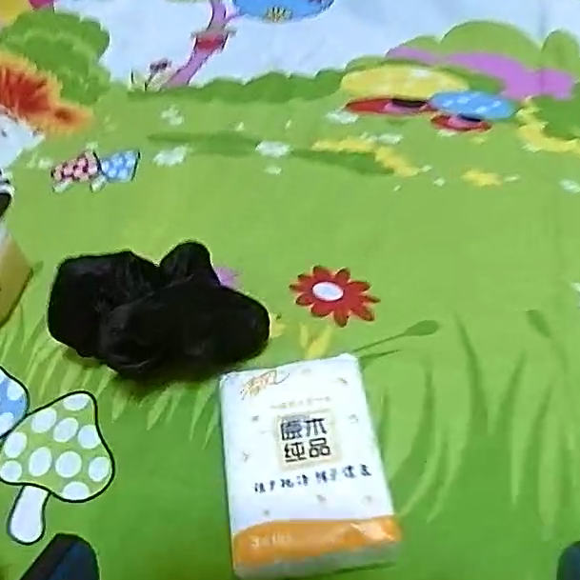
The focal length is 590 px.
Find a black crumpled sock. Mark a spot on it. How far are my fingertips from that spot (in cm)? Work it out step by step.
Where the fingertips would meet: pixel (333, 537), depth ≈ 12.9 cm
Black crumpled sock: pixel (154, 323), depth ≈ 20.3 cm
Ahead = object depth - fingertip depth = 20.3 - 12.9 = 7.4 cm
Right of the fingertips ≈ -6.3 cm
Down from the fingertips ≈ -5.5 cm
Total distance = √(ahead² + right² + down²) = √(7.4² + (-6.3)² + (-5.5)²) = 11.2 cm
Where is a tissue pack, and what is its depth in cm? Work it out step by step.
Pixel: (311, 470)
Edges: (226, 481), (380, 456)
Size in pixels = √((380 - 226)² + (481 - 456)²) = 156 px
True size ≈ 5.0 cm
Depth = focal length · true size / size in pixels = 590 · 5.0 / 156 = 18.9 cm
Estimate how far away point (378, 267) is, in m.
0.271
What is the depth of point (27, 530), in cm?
20.0
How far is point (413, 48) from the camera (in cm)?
41.6
